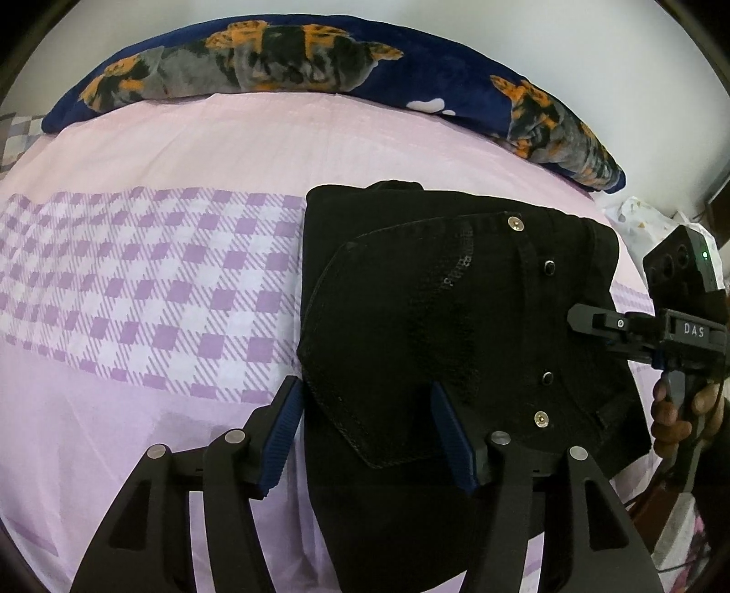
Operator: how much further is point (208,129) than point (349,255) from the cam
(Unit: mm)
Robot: Roughly 58 mm farther from the camera.
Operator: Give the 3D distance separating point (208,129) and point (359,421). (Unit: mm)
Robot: About 274 mm.
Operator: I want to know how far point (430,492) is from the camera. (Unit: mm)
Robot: Roughly 105 mm from the viewpoint.
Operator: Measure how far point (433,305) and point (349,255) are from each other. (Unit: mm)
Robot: I get 47 mm.
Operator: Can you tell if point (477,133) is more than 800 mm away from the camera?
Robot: No.
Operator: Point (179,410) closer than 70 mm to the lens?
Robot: No.
